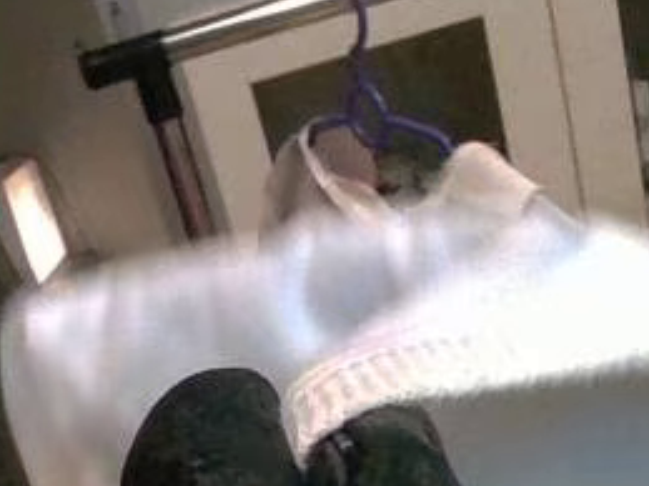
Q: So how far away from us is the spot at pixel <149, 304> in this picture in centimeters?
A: 12.3 centimeters
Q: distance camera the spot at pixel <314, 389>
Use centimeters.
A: 8.2 centimeters
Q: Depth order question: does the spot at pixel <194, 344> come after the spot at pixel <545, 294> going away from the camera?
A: yes
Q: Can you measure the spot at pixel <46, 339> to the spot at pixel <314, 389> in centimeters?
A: 5.5 centimeters
